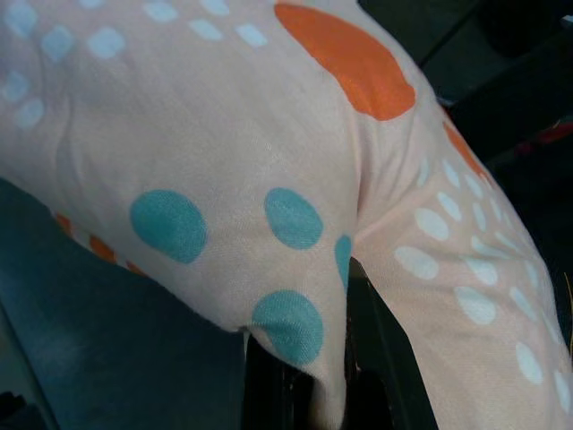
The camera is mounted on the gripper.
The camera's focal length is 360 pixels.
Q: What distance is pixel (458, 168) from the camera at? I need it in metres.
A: 0.153 m
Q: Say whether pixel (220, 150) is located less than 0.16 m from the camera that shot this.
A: yep
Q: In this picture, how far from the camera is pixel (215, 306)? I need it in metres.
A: 0.061 m
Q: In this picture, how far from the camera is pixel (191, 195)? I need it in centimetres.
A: 7.1 cm
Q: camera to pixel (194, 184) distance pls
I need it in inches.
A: 2.8 in
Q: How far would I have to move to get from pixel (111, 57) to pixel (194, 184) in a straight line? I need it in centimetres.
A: 4.5 cm
